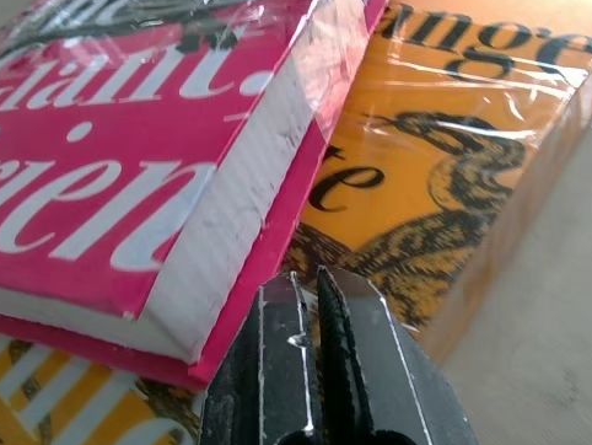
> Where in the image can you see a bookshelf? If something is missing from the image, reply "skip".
skip
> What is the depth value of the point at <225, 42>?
I'd estimate 12.7 centimeters.
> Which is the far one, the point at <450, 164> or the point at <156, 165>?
The point at <450, 164>, it's more distant.
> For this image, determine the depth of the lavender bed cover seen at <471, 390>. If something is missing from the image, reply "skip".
skip
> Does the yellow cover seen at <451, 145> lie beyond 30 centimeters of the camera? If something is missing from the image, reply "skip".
no
